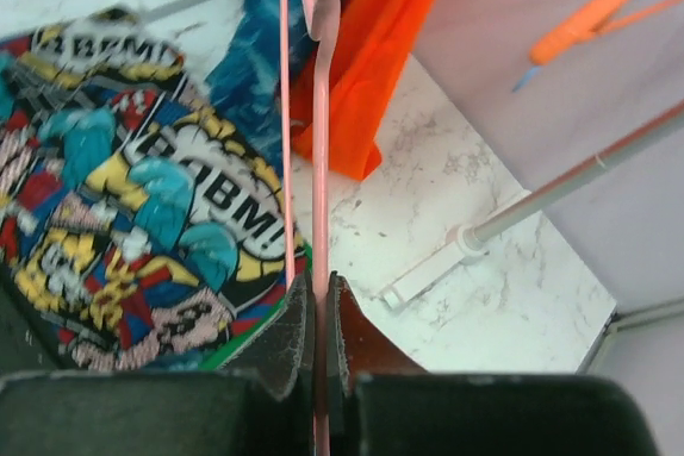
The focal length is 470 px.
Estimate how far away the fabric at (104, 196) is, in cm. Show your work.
True size ≈ 24.3 cm
Opposite edges: (8, 274), (214, 110)
Size in pixels = √((214 − 8)² + (274 − 110)²) = 263 px
Depth = focal length × true size / size in pixels = 470 × 24.3 / 263 = 43.4 cm
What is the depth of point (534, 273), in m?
0.759
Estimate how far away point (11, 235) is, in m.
0.408
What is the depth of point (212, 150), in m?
0.480
